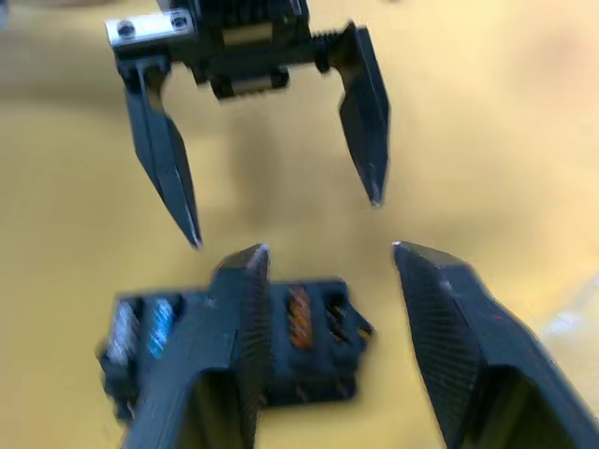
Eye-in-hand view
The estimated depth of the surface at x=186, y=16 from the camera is 15 cm.
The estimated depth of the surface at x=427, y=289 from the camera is 8 cm.
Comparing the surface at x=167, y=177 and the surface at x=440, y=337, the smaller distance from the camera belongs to the surface at x=440, y=337.
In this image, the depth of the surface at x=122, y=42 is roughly 14 cm.
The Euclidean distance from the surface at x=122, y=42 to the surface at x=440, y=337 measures 15 cm.
